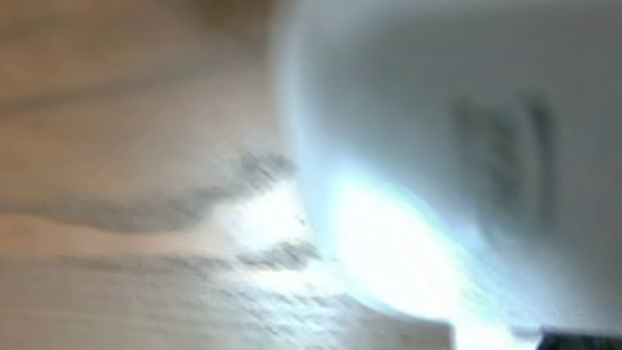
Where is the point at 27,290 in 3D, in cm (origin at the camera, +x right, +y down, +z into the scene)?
(-8.6, 3.5, 17.7)

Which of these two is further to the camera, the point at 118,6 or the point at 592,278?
the point at 118,6

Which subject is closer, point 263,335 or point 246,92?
point 246,92

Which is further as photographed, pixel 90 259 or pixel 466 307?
pixel 90 259

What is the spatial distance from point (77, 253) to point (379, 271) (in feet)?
0.38

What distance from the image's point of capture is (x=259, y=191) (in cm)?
14.2

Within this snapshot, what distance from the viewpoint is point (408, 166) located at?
0.07 m

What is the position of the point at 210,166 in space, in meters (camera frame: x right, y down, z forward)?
(-0.024, -0.002, 0.142)

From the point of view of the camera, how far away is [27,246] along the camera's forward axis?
0.17 meters

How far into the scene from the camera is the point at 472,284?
7.4 cm

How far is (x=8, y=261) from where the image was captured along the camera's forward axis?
6.85 inches

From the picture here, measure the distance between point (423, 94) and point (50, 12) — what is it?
103 millimetres

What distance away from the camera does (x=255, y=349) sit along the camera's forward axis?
165 mm

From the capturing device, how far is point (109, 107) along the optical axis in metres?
0.14

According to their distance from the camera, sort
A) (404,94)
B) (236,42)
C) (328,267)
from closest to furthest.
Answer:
(404,94), (236,42), (328,267)

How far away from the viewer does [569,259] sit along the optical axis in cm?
6.8

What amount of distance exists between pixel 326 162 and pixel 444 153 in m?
0.01

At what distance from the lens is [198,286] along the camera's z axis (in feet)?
0.52

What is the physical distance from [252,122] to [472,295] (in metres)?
0.07

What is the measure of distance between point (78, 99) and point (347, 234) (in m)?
0.09

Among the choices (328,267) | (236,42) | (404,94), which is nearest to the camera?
(404,94)

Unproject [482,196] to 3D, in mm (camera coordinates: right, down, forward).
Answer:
(17, 2, 67)

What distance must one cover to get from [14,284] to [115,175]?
60 millimetres
